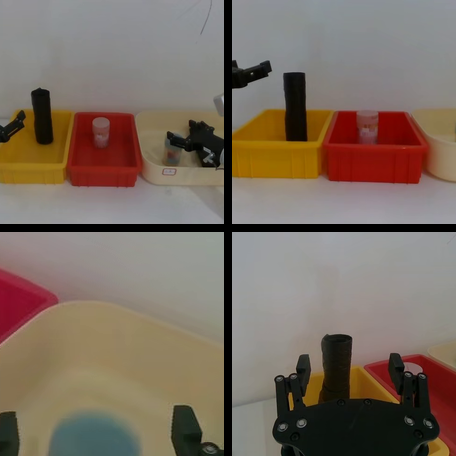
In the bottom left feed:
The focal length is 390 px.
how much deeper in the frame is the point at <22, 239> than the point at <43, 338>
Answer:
8.2 centimeters
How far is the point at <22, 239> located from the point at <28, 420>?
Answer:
18.9 centimeters
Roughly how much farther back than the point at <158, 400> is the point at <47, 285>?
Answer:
6.5 centimeters
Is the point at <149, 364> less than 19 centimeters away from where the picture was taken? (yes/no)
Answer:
No
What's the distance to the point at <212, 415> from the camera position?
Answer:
32.6 centimeters
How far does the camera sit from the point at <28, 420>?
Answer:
31.0 centimeters
